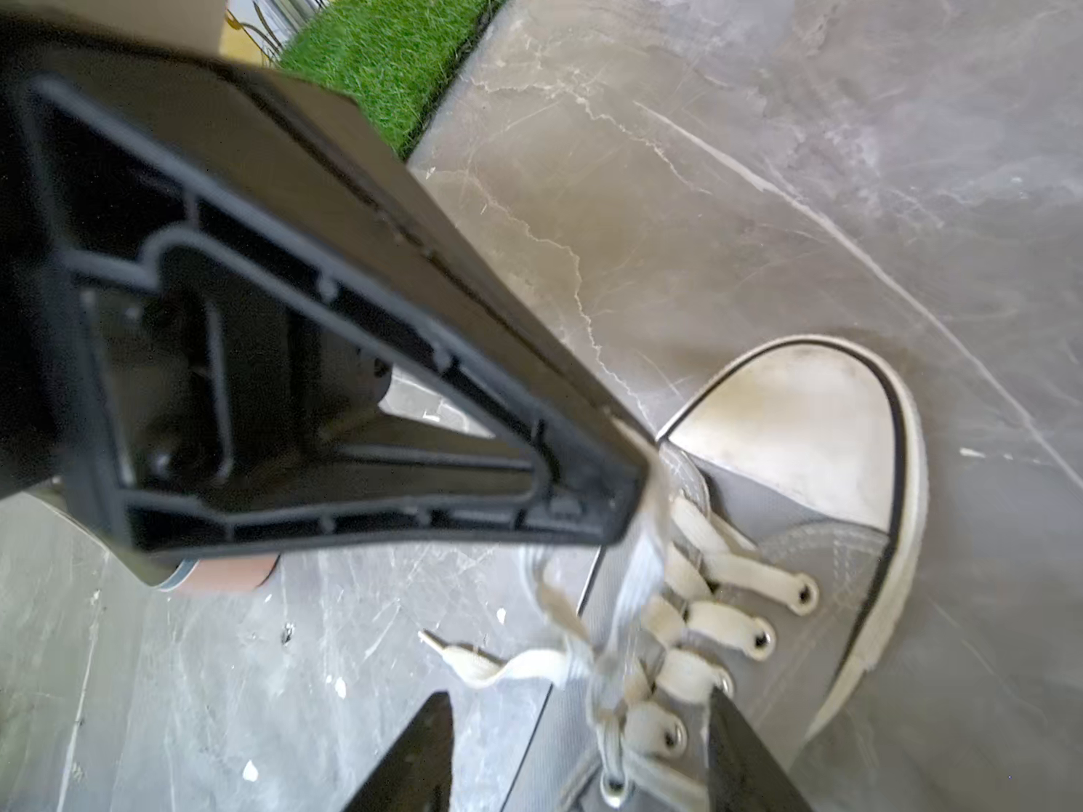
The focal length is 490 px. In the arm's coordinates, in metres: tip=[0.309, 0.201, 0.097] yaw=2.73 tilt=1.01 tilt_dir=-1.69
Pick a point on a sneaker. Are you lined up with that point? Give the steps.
Sneaker: at (774, 547)
Where the gripper would land if it went straight down: (630, 718)
Gap right in the picture ≈ 0.041 m
Gap up in the picture ≈ 0.040 m
Picture right, in the arm's axes = (cos(yaw), sin(yaw)) = (cos(2.73), sin(2.73)) = (-0.916, 0.400)
Picture up, in the arm's axes = (-sin(yaw), cos(yaw)) = (-0.400, -0.916)
Move = gap right × picture right + gap up × picture up = 0.041 × (-0.916, 0.400) + 0.040 × (-0.400, -0.916) = (-0.054, -0.020) m
Target = tip + move = (0.309, 0.201) + (-0.054, -0.020) = (0.255, 0.181) m
Length of the move = √((-0.054)² + (-0.020)²) = 0.058 m
Lined up (within 0.02 m)? 0.058 ≥ 0.02, so no
